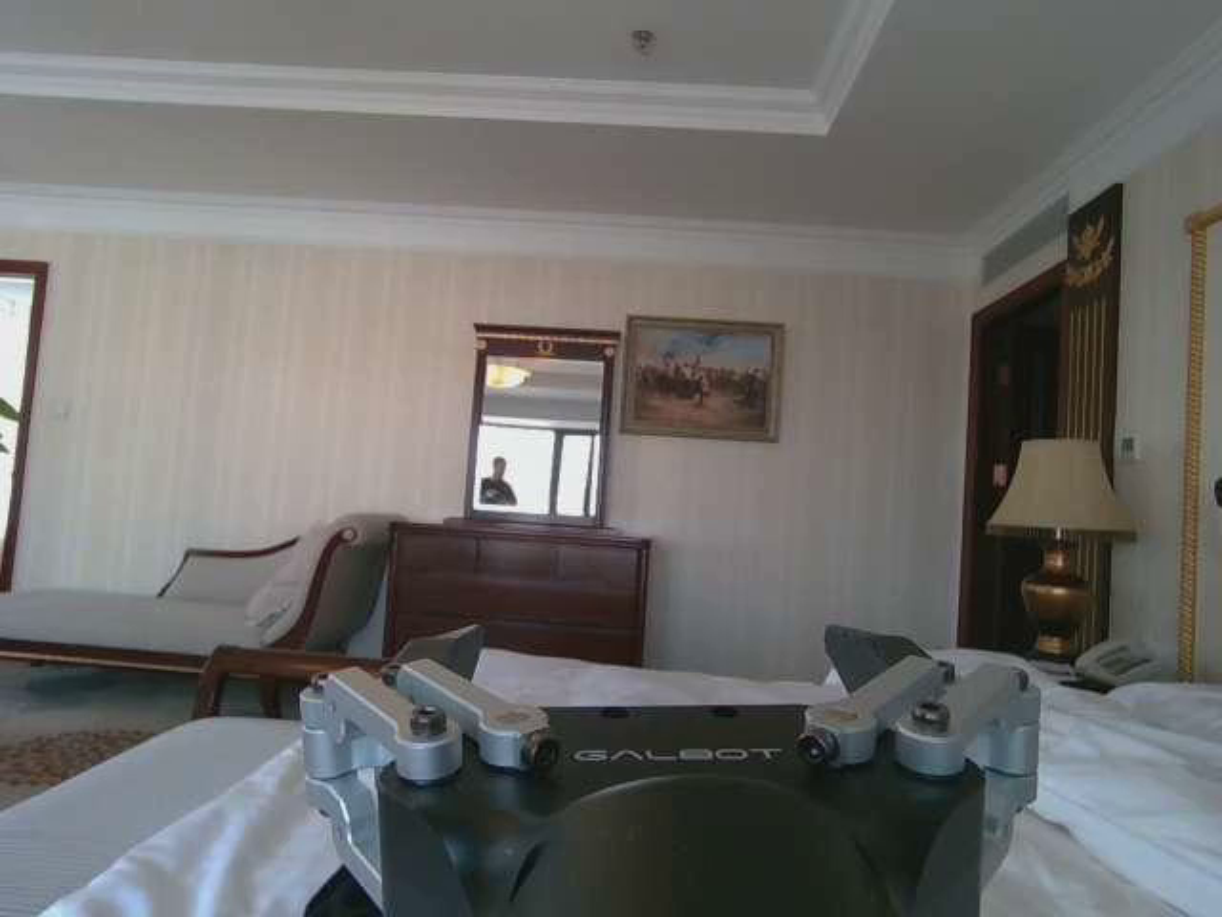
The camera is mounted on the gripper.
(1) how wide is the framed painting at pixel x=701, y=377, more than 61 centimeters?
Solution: yep
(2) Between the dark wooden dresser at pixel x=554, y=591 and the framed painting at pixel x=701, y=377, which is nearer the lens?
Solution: The dark wooden dresser is the nearer one.
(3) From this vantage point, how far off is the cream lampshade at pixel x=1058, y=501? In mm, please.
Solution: 2369 millimeters or so.
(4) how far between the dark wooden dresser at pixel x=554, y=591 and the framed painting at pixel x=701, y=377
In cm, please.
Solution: 132.9 centimeters
